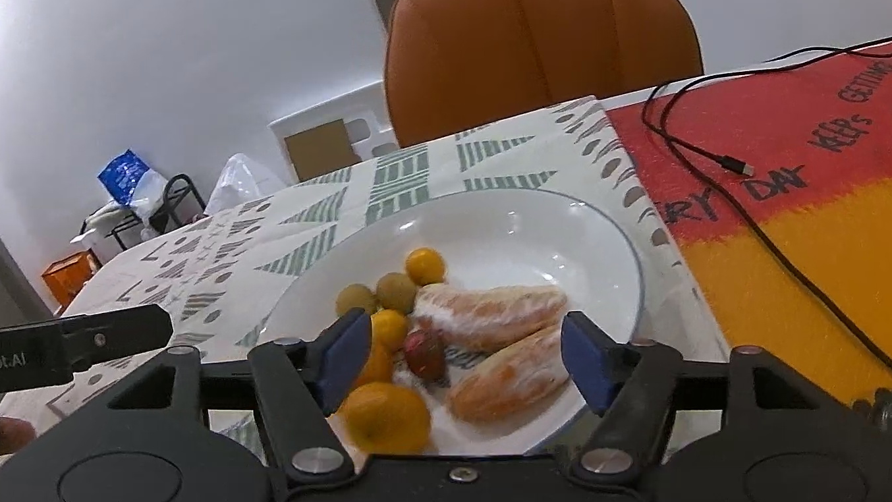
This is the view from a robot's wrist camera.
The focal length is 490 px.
Please report the distance between the lens and the red-and-orange cloth at (850,186). Tell me briefly.

25.7 cm from the camera.

Tell me the distance between the red fruit at (425,353) and the red-and-orange cloth at (850,186). Tell me briefly.

Just about 29.2 cm.

I'd like to know the width of the red fruit at (425,353). Tell me briefly.

Something like 1.9 cm.

Can you tell how far the red fruit at (425,353) is from the camera? Answer in a sentence.

The red fruit at (425,353) sits about 22.9 cm away.

